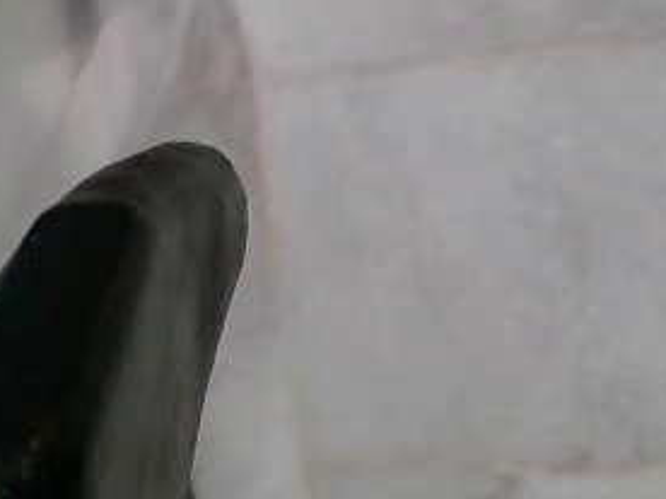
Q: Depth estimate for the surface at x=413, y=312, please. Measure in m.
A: Approximately 0.645 m.
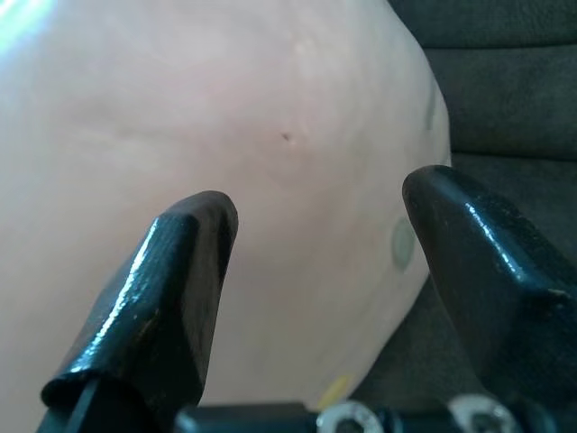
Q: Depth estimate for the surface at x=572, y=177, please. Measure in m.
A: Approximately 0.371 m.
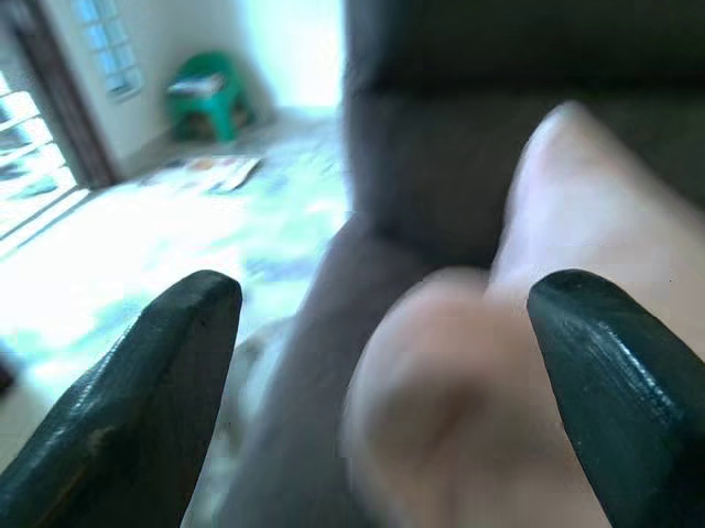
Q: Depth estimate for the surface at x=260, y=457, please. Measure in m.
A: Approximately 0.350 m.
